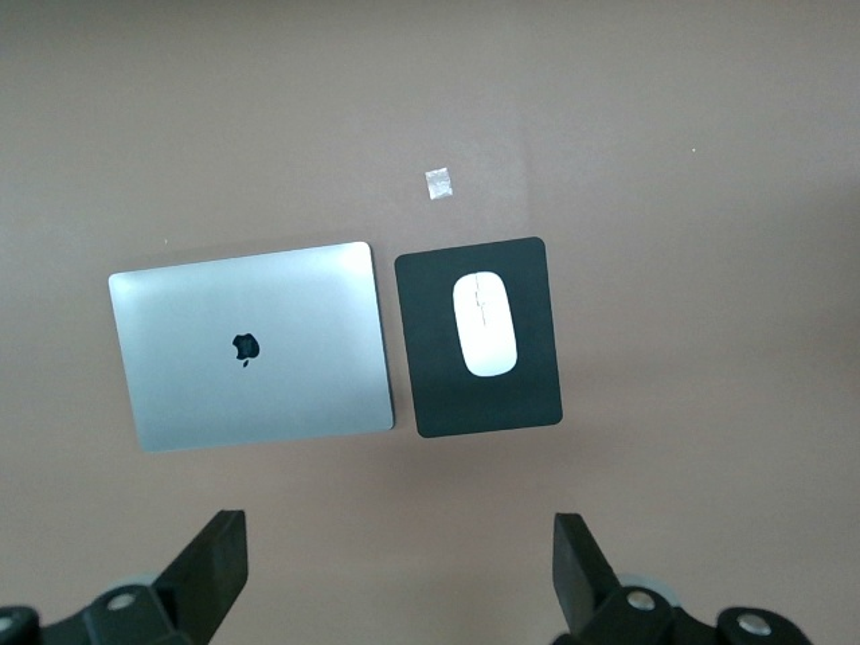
Width-wise, the mouse comes in at 6.0cm.
From where the picture was taken, the mouse is about 57.3cm away.
